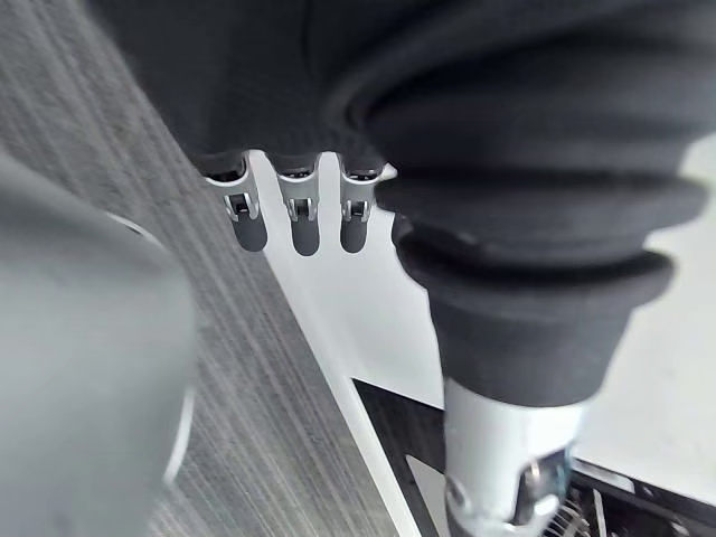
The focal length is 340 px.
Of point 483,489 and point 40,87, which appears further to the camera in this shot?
point 40,87

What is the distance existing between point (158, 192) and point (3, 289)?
588mm

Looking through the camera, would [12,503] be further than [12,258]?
No

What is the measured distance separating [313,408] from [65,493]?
0.67m

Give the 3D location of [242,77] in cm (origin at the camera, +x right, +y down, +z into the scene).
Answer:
(-2.4, -3.8, 6.4)

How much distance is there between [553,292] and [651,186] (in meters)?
0.02

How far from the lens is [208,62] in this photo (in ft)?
0.20

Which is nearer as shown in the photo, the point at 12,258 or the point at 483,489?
the point at 483,489

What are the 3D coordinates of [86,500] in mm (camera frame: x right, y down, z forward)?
(-105, 83, 125)

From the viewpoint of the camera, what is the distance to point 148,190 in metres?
0.60

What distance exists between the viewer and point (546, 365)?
0.223 feet

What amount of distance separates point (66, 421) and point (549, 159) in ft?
0.52

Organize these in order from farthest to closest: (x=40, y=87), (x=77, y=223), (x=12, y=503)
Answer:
(x=40, y=87) → (x=77, y=223) → (x=12, y=503)

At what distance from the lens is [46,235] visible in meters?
0.14

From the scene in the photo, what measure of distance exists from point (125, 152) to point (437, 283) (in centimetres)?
71.4

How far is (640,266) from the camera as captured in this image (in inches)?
2.44

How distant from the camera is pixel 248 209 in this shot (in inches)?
5.95

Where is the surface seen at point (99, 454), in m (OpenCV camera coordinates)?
(-0.105, 0.069, 0.133)

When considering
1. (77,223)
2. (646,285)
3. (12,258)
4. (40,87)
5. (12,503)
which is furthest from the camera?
(40,87)

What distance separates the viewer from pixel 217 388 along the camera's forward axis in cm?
64.8

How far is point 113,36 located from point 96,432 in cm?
13.9

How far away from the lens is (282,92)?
0.07 m

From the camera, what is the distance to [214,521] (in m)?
0.64
